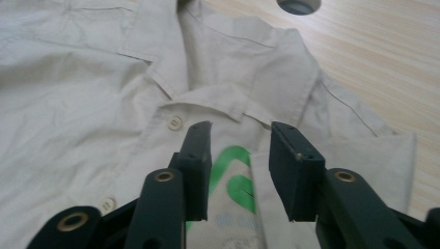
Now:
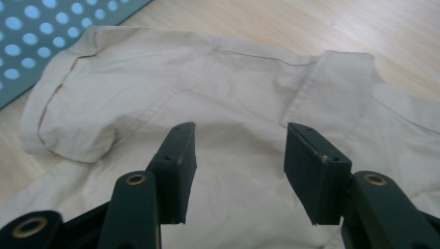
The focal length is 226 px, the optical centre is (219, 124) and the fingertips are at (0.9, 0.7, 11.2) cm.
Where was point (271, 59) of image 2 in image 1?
[117, 9]
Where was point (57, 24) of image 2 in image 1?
out of view
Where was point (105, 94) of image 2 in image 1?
out of view
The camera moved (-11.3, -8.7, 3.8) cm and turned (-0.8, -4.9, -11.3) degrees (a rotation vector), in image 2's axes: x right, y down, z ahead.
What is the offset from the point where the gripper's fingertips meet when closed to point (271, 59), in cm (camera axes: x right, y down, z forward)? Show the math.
Same point in image 1: (117, 9)
Lens distortion: small
Without the rotation = (117, 9) rotated by (0.8, 4.9, 11.3) degrees = (163, -7)
Shift in x = 163 - 271 = -108 px
Pixels from centre = 163 - 219 = -56 px
Depth = (focal length * move right - pixels from centre * move ahead) / shift = (226 * (-11.3) - (-56) * 3.8) / (-108) = (-2553.8 - (-212.8)) / (-108) = -2341 / (-108) = 21.7 cm
Right of the camera = (x - centre x) * depth / focal length = (271 - 219) * 21.7 / 226 = 5.0 cm
Down from the camera = (y - centre y) * depth / focal length = (59 - 124) * 21.7 / 226 = -6.2 cm
Offset = (right, down, depth) - fingertips = (5.0, -6.2, 21.7) - (0.9, 0.7, 11.2) = (4.1, -6.9, 10.5) cm
Between the fingers? no
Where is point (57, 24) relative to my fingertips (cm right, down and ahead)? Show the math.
Same point in image 1: out of view, so can't triangulate
Estimated depth ≈ 18.7 cm
Right of the camera ≈ -13.5 cm
Down from the camera ≈ -8.4 cm
Offset = (right, down, depth) - fingertips = (-13.5, -8.4, 18.7) - (0.9, 0.7, 11.2) = (-14.4, -9.1, 7.5) cm
Between the fingers? no
